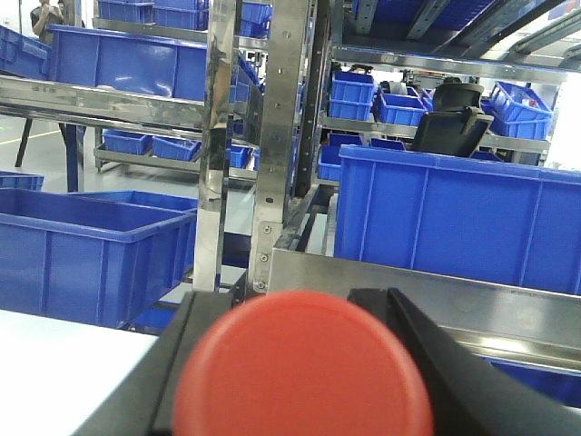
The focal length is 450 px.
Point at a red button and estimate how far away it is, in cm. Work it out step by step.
Position in the image: (293, 363)
Opposite edges: (187, 363), (413, 363)
Span in the image = 413 - 187 = 226 px
Physical span: about 3.8 cm
Distance = focal length * physical span / span in the image = 450 * 3.8 / 226 = 7.6 cm
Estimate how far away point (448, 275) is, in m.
0.582
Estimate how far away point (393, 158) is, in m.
0.561
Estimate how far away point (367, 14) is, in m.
1.081
